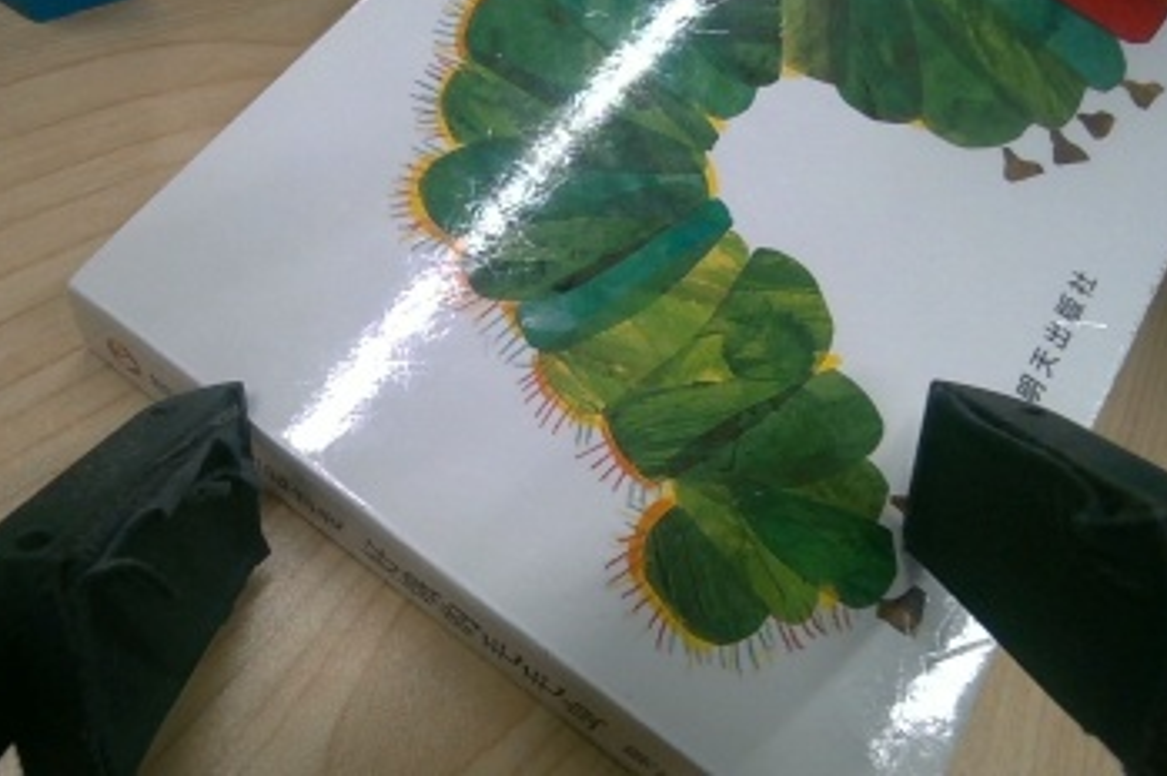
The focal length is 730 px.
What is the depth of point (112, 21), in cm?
15.3
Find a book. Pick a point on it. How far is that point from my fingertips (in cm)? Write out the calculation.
Where the fingertips would meet: at (564, 423), depth ≈ 11.4 cm
Book: at (342, 275), depth ≈ 10.7 cm
Ahead = object depth − fingertip depth = 10.7 − 11.4 = -0.7 cm
Right of the fingertips ≈ -3.3 cm
Down from the fingertips ≈ -2.2 cm
Straight-line distance = √(ahead² + right² + down²) = √((-0.7)² + (-3.3)² + (-2.2)²) = 4.0 cm
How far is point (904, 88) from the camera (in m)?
0.136
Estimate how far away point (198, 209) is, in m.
0.108
